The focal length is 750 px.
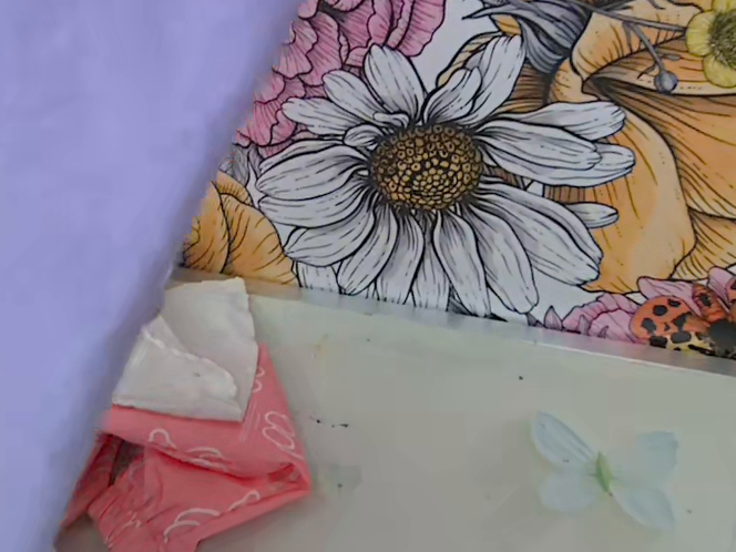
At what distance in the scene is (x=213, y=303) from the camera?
68.7cm

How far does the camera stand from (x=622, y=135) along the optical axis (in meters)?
0.56

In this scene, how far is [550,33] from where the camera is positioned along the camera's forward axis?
21.18 inches

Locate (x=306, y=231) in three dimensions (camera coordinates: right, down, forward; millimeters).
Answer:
(-59, -42, 723)

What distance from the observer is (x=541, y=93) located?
565mm

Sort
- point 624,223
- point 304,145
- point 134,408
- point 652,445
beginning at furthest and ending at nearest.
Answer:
point 304,145, point 624,223, point 652,445, point 134,408

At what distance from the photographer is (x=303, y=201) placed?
0.70 meters

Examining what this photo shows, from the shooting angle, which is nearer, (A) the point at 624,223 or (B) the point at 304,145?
(A) the point at 624,223

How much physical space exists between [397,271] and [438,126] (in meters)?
0.15

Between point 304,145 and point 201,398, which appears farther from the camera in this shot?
point 304,145

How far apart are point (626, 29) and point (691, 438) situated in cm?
28.1

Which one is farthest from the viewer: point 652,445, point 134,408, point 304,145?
point 304,145

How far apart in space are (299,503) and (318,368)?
12.9 cm

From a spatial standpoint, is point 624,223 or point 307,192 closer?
point 624,223

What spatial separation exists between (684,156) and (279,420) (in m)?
0.35

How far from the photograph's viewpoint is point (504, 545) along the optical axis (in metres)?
0.50

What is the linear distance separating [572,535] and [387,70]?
350mm

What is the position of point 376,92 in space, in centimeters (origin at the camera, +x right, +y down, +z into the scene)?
(0.7, -14.5, 61.5)

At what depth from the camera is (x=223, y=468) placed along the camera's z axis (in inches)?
20.51

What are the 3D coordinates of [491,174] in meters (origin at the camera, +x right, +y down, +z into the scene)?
(0.104, -0.080, 0.619)

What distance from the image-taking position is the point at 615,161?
574mm

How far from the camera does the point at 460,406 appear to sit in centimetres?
59.5
